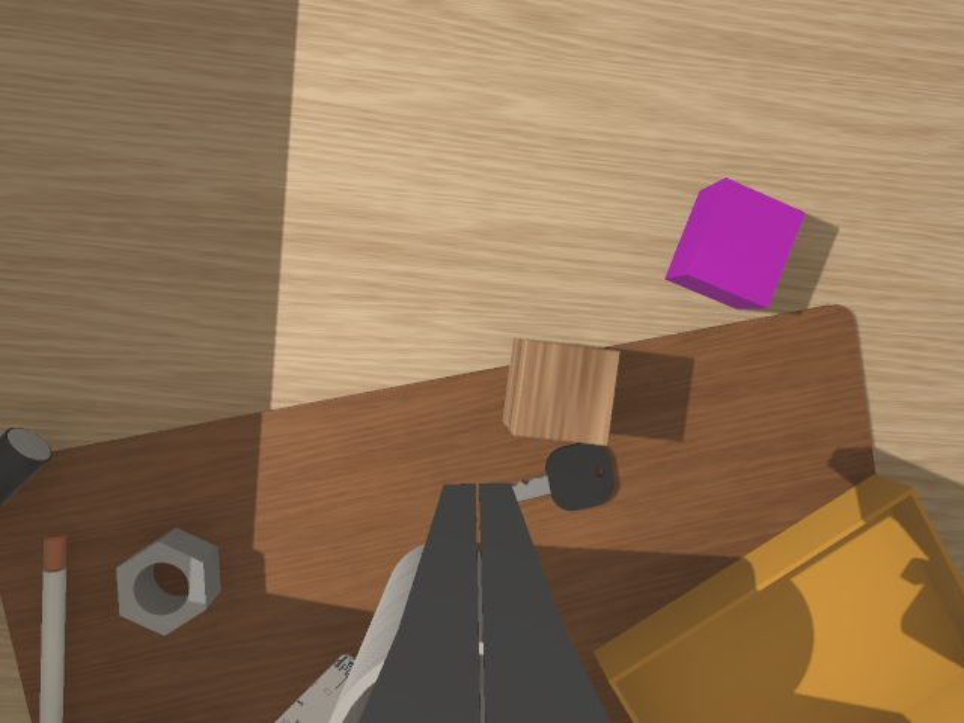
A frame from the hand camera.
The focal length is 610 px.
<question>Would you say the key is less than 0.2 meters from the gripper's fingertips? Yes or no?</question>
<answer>Yes.</answer>
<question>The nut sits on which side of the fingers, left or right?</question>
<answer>Left.</answer>
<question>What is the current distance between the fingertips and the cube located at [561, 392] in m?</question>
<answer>Approx. 0.105 meters.</answer>
